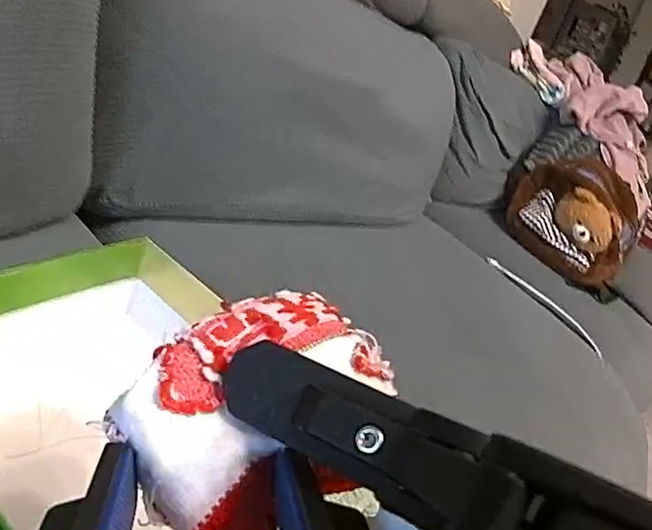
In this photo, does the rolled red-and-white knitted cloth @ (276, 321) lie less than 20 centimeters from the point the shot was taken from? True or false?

True.

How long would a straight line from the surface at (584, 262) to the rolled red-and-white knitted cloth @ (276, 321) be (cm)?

Approx. 117.7 centimeters.

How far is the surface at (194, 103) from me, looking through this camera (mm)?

Approx. 522 millimeters.

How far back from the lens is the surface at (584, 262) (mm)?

Approx. 1137 millimeters.

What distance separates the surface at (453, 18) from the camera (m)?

Approx. 1.089 meters.

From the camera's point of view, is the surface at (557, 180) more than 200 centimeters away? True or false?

False.

